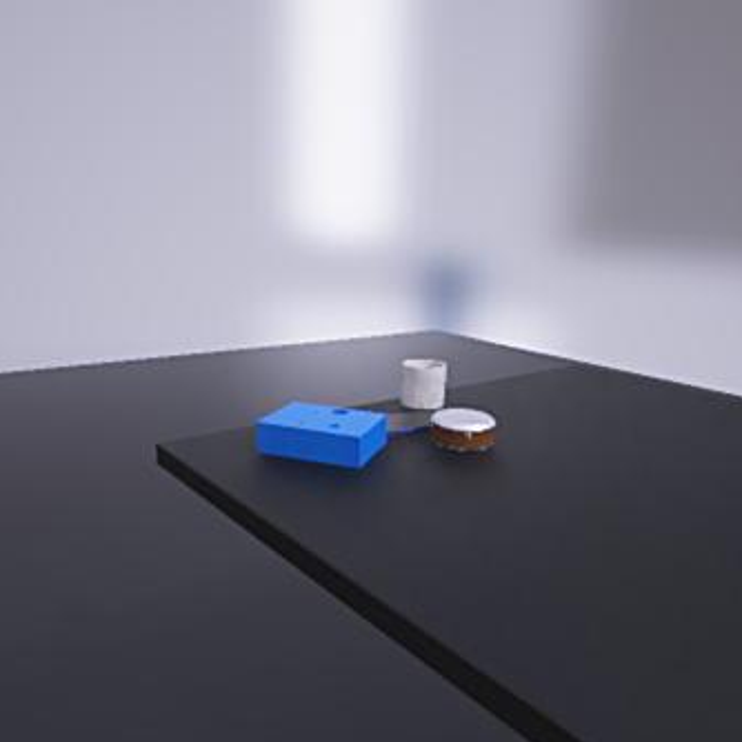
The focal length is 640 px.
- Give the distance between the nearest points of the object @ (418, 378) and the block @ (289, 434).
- About 0.174 m
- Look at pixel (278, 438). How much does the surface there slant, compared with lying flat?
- About 89 degrees
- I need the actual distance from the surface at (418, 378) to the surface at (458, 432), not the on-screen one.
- About 0.199 m
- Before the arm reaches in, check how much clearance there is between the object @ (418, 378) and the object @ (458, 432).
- About 0.113 m
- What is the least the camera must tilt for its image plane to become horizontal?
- About 77 degrees
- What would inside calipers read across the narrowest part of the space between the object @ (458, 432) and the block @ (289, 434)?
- About 0.060 m
